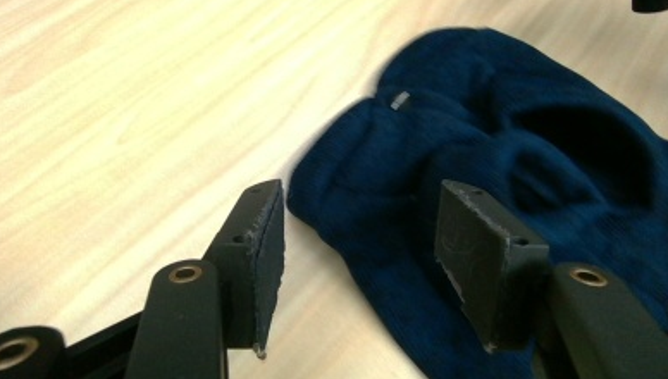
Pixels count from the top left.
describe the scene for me A crumpled dark blue fabric item lies on a pale wood-grain surface, filling much of the right side. Two black gripper fingers with scuffed edges come in from the bottom, one on the left and one over the fabric.
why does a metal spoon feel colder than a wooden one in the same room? Metal conducts heat away from your hand faster, even though both spoons are at the same temperature.
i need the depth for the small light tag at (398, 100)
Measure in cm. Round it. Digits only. 21
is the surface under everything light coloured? Yes, it's a pale surface with a wood-grain look.
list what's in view A dark blue piece of fabric with a small light tag, a pale wood-grain surface, and black gripper jaws.
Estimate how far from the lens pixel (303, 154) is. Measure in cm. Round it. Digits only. 20
